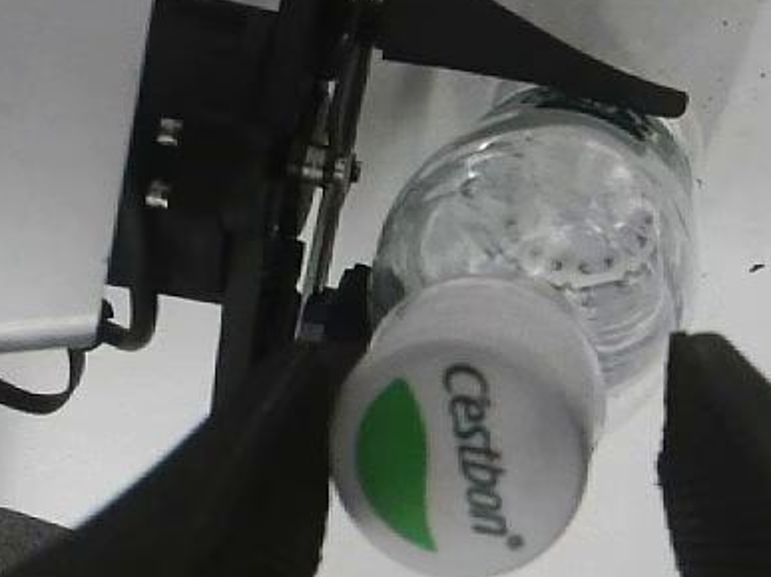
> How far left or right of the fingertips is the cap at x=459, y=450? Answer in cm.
left: 0.4
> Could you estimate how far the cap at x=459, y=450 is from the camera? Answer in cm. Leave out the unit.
10.4
